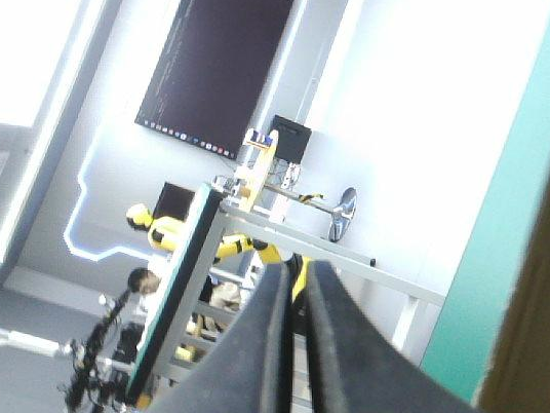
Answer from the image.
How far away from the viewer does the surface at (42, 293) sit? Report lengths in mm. Around 5390 millimetres
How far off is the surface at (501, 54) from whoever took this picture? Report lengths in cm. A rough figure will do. Around 202 centimetres
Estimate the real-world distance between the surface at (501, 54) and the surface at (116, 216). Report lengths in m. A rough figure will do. Around 4.32 metres
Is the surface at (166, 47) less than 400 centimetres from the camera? No
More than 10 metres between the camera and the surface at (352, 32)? No
